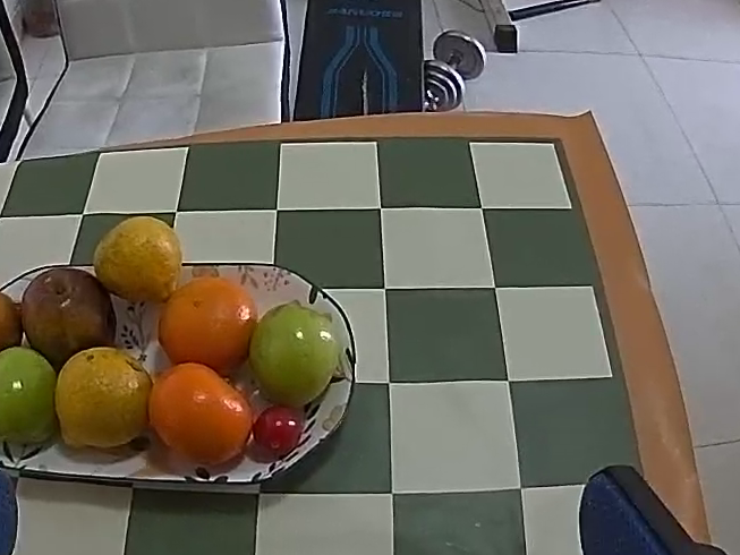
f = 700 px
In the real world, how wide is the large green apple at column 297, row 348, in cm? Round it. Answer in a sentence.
From the image, the width of the large green apple at column 297, row 348 is estimated at 5cm.
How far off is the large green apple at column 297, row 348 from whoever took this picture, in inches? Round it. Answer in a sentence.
Relative to the camera, the large green apple at column 297, row 348 sits at a depth of 16in.
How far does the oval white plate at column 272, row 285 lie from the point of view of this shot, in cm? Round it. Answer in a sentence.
Along the camera's viewing axis, the oval white plate at column 272, row 285 is 48cm out.
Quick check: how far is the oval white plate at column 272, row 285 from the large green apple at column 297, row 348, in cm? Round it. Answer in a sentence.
In the real scene, the oval white plate at column 272, row 285 and the large green apple at column 297, row 348 are separated by 8cm, point to point.
